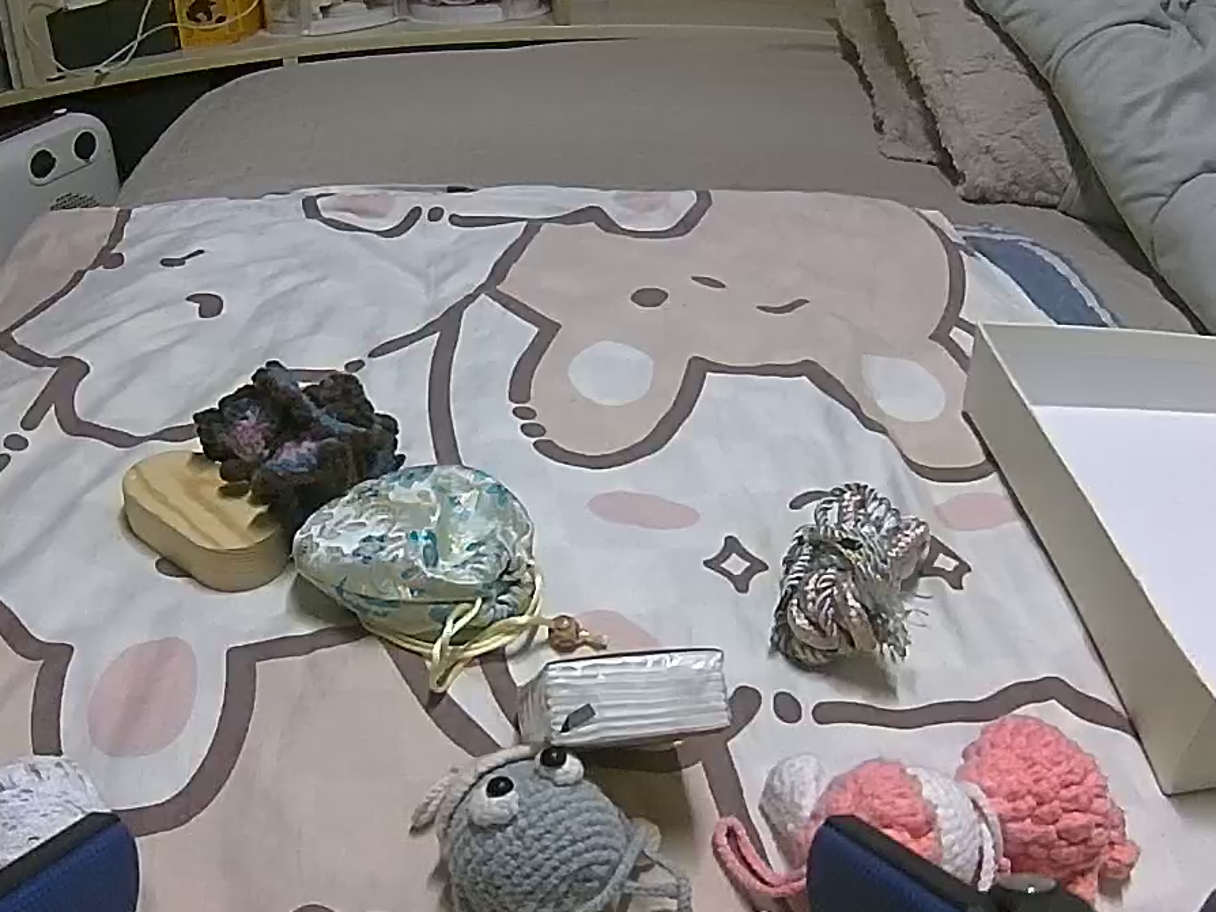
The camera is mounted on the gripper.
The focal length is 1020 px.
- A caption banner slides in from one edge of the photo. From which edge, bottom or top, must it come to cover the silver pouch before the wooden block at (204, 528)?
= bottom
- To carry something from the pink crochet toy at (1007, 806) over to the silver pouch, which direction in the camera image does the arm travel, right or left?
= left
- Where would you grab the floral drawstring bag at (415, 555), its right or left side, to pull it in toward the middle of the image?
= right
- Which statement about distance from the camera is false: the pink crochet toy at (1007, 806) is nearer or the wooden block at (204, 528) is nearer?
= the wooden block is nearer
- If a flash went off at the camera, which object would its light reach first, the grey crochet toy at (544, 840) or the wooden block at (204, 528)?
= the grey crochet toy
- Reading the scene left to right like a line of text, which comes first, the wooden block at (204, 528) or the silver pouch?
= the wooden block
